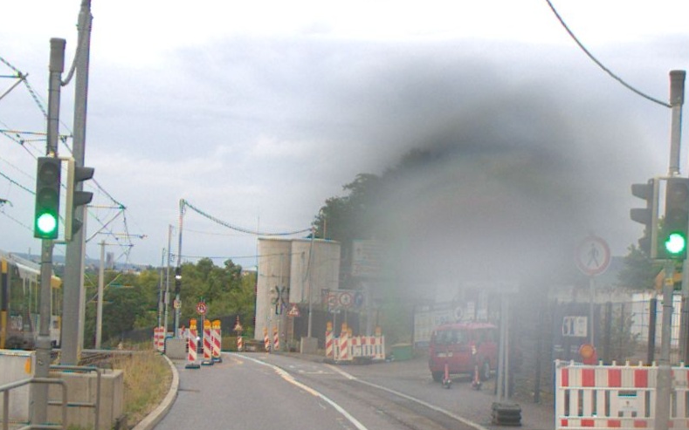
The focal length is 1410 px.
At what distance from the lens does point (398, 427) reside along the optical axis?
22.1 meters

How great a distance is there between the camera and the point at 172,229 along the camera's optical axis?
256 ft

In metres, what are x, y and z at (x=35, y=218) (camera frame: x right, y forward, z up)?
(-3.37, 15.39, -0.04)

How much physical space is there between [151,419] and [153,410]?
248cm

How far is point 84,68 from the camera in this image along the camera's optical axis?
63.7ft

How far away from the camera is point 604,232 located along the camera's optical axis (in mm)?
21661

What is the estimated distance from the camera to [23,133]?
34.3 metres

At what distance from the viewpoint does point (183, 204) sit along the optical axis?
205ft

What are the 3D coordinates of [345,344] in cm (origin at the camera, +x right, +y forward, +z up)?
(4, 5850, -515)

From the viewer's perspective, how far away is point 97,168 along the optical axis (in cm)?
1596

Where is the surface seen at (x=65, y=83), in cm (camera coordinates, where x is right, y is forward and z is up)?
(-322, 1645, 144)

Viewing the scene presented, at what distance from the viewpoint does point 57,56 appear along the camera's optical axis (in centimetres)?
1590

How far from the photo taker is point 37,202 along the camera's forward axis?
50.9ft
